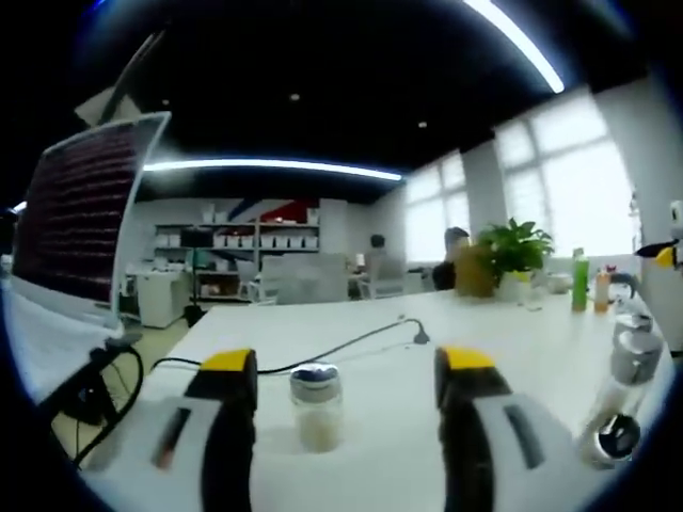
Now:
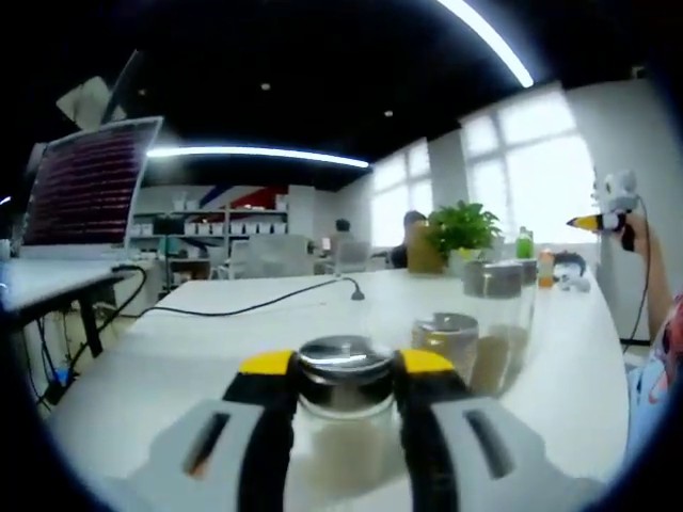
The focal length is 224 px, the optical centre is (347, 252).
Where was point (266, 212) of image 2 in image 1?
[297, 226]
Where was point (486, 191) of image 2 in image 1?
[523, 203]
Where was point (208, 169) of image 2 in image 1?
[236, 181]
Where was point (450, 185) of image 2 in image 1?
[487, 197]
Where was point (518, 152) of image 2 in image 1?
[553, 161]
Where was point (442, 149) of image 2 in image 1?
[476, 161]
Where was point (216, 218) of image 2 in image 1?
[245, 231]
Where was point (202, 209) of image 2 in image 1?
[231, 222]
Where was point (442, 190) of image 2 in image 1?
[478, 203]
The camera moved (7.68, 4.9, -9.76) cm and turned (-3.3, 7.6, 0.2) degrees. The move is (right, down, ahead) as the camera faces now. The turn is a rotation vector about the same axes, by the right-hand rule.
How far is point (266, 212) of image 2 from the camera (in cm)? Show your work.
Match in image 1: (297, 226)
Lens distortion: small
Corrected for the turn = (297, 226) rotated by (3.3, -7.6, -0.2) degrees = (264, 212)
Parallax in x = 264 - 266 = -2 px, too small to triangulate
Estimated depth ~ 475.4 cm
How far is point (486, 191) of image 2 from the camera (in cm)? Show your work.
Match in image 1: (523, 203)
Lens distortion: too large to triangulate
Estimated depth ~ 229.0 cm
